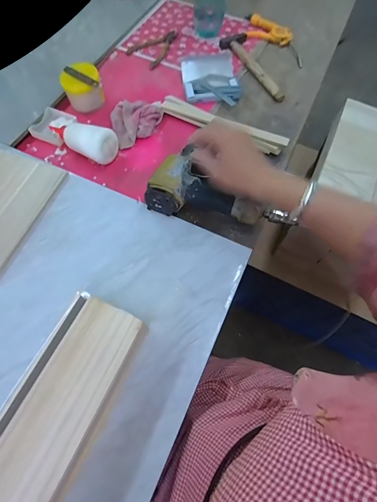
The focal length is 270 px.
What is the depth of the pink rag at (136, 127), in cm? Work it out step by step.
Edges: (110, 117), (163, 117)
Real size ≈ 11.1 cm
Size in the image = 163 - 110 = 53 px
Depth = focal length × real size / size in the image = 270 × 11.1 / 53 = 56.5 cm
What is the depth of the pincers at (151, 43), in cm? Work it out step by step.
Edges: (126, 54), (178, 34)
Real size ≈ 14.3 cm
Size in the image = √((178 - 126)² + (54 - 34)²) = 56 px
Depth = focal length × real size / size in the image = 270 × 14.3 / 56 = 68.9 cm
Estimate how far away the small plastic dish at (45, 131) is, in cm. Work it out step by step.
Edges: (60, 110), (42, 141)
Real size ≈ 7.5 cm
Size in the image = √((60 - 42)² + (141 - 110)²) = 36 px
Depth = focal length × real size / size in the image = 270 × 7.5 / 36 = 56.2 cm
